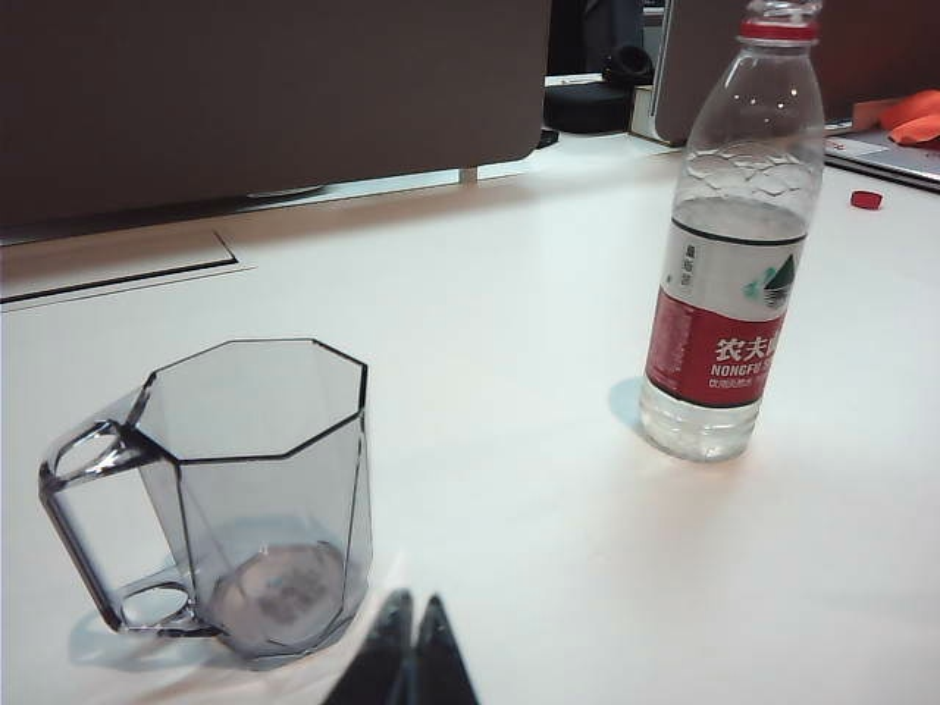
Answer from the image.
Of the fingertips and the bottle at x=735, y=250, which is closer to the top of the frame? the bottle at x=735, y=250
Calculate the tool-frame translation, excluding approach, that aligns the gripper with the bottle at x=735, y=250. right 124 mm; down 29 mm
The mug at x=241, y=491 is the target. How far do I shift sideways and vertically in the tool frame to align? left 68 mm; down 61 mm
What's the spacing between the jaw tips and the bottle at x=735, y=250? around 264 mm
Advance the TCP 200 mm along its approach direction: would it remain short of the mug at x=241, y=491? no
